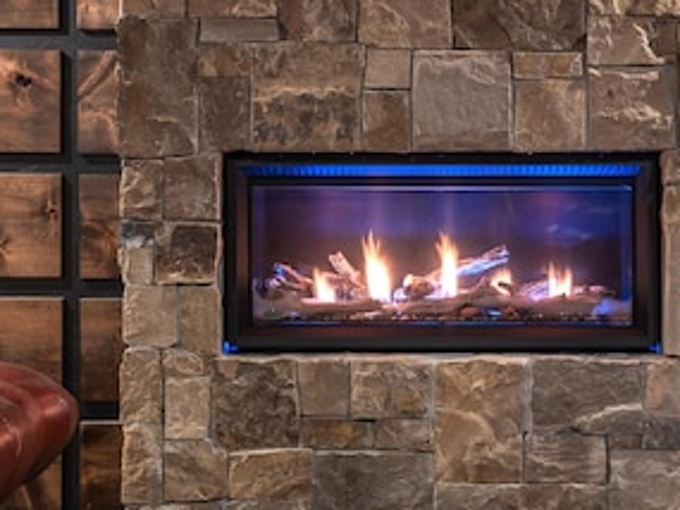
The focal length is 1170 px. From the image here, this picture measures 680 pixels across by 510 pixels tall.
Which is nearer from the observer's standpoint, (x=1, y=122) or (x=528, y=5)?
(x=528, y=5)

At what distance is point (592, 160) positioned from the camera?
8.90 feet

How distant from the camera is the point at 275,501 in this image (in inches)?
108

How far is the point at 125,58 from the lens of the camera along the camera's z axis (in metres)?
2.70

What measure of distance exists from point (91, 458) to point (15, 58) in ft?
3.81

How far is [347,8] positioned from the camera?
2667mm

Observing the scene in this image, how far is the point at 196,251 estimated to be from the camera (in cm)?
273

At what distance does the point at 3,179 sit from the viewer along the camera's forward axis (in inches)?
133

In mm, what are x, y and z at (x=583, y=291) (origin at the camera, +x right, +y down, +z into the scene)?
(584, 88, 2780)

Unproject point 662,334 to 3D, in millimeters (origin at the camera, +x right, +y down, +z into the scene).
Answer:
(753, 187, 2700)

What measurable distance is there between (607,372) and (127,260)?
3.74ft

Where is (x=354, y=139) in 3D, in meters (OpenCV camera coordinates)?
(0.03, -0.27, 2.68)

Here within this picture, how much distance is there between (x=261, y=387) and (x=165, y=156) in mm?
577

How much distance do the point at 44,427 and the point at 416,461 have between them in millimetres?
1039

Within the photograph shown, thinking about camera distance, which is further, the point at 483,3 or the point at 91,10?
the point at 91,10

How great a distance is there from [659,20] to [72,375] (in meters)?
1.90

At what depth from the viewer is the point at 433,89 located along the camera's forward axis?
8.75 feet

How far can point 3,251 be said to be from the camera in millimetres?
3394

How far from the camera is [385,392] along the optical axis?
2.70 metres

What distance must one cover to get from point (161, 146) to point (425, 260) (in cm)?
68
